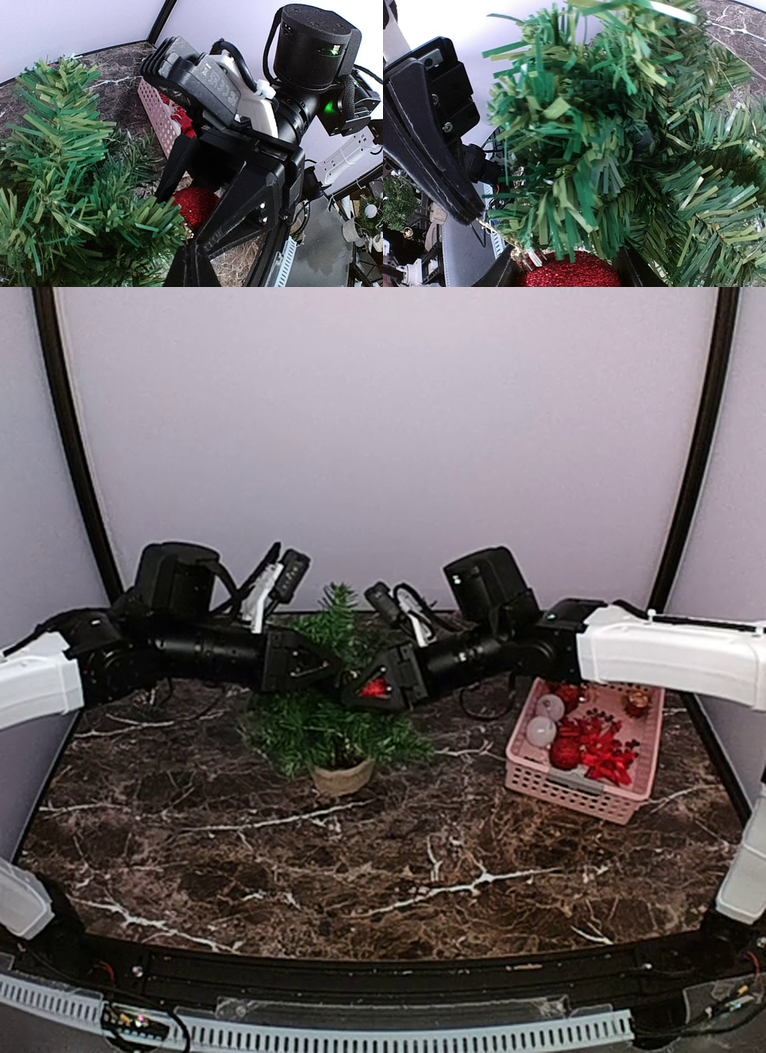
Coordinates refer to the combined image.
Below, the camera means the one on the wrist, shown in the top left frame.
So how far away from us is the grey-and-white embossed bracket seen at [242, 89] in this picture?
Approximately 11.1 cm
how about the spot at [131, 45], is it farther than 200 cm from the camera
No
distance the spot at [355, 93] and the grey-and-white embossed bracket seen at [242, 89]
Approximately 15.3 cm
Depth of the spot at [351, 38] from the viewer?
Approximately 10.8 cm
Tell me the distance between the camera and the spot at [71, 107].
Approximately 8.3 cm
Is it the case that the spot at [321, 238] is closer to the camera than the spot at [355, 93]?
No
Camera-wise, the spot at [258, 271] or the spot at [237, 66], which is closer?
The spot at [237, 66]
